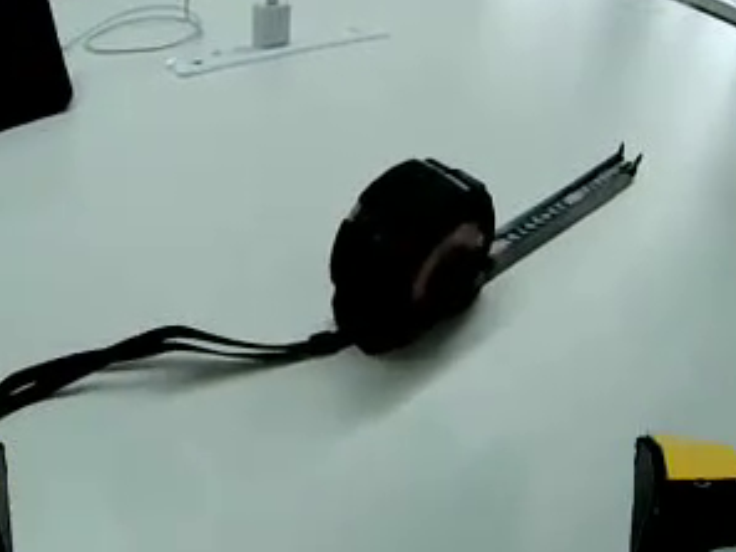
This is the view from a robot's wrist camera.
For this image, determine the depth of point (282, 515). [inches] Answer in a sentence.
Judging by eye, point (282, 515) is 7.8 inches from the camera.
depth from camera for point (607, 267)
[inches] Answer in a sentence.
Relative to the camera, point (607, 267) sits at a depth of 13.1 inches.
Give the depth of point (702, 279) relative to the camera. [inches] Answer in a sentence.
In camera coordinates, point (702, 279) has a depth of 13.0 inches.
